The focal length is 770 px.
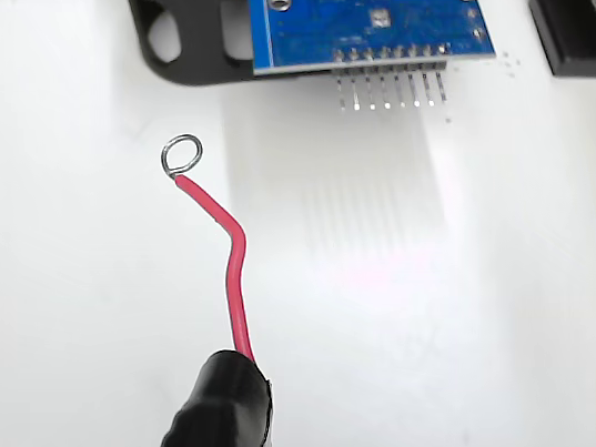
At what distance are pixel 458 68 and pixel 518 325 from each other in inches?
5.17

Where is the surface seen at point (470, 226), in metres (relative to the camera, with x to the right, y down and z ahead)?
(0.073, 0.002, 0.320)

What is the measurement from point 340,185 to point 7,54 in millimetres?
187

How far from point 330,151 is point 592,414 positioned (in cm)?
16.1

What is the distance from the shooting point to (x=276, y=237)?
317mm

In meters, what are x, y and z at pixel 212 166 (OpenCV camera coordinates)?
(-0.037, -0.025, 0.332)

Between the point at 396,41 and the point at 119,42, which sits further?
the point at 119,42

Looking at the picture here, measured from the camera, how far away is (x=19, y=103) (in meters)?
0.347

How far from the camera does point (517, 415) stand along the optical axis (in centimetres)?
28.4

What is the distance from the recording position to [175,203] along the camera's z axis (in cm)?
32.4

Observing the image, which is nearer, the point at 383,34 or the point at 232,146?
the point at 383,34

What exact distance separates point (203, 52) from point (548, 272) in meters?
0.179

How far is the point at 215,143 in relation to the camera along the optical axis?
13.27 inches

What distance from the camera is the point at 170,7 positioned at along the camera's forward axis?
30.6 centimetres

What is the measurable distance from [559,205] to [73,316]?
0.215 metres

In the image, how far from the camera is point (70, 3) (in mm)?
376

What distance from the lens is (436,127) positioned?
342 millimetres

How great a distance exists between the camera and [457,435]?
281 millimetres

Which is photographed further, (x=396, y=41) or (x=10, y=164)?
(x=10, y=164)

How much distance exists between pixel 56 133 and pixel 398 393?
0.193m

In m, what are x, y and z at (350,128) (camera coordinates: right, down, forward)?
(0.023, -0.043, 0.341)
